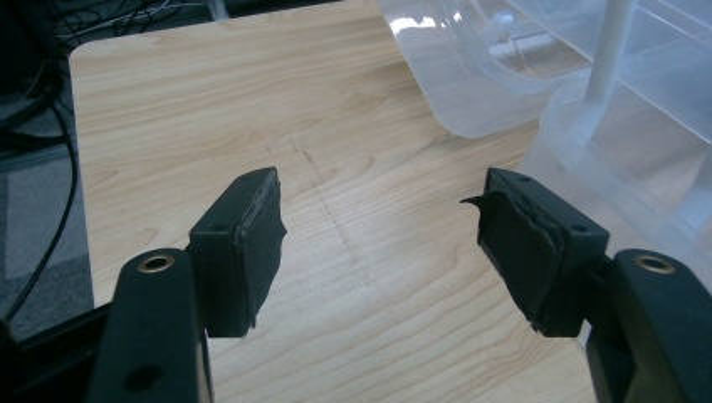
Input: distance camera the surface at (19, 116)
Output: It's roughly 1.112 metres from the lens.
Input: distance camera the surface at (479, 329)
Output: It's roughly 0.223 metres from the lens.
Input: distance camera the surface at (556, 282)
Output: It's roughly 0.077 metres from the lens.
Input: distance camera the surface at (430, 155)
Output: It's roughly 0.305 metres from the lens.
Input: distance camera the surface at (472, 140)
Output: It's roughly 0.320 metres from the lens.
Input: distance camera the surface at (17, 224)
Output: It's roughly 0.983 metres from the lens.
